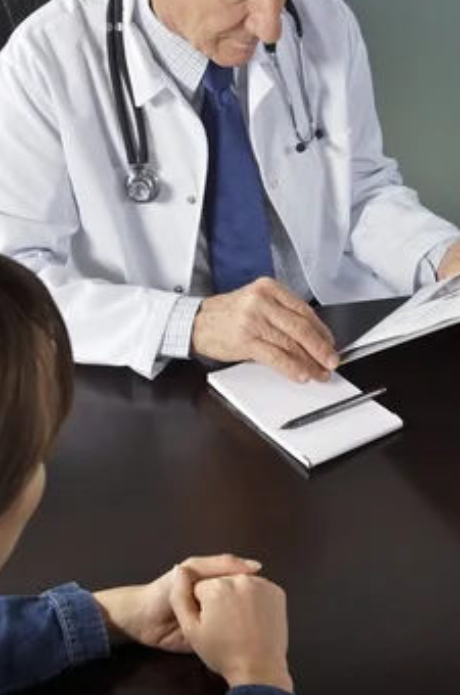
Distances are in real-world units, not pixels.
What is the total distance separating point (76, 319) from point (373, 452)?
396mm

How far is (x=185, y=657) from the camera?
1.00 metres

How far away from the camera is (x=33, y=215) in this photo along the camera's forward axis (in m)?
1.57

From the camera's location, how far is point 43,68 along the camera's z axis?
1.58 metres

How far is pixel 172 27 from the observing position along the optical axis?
1620 mm

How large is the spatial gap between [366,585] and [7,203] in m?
0.73

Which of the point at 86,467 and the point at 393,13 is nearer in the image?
the point at 86,467

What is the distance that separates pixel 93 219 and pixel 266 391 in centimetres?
42

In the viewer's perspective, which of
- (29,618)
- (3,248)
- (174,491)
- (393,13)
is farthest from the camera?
(393,13)

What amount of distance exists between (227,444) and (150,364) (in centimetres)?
16

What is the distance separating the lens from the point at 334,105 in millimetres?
1789

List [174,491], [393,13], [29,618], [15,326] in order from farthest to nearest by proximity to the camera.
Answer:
[393,13] → [174,491] → [29,618] → [15,326]

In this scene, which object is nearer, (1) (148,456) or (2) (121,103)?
(1) (148,456)

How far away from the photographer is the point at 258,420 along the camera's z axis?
1.28 m

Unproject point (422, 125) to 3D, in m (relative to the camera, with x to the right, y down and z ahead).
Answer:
(0.43, -0.50, 2.87)

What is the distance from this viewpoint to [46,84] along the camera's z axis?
5.17ft

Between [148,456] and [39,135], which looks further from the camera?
[39,135]

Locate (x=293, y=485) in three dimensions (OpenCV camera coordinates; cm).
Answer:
(6, 13, 120)

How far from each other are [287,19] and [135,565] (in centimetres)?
94

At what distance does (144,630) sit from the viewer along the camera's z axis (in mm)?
1003

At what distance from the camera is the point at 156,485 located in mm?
1200

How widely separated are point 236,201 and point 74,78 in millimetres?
272

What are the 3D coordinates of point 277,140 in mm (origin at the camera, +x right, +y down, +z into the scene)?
(64, -280, 1718)
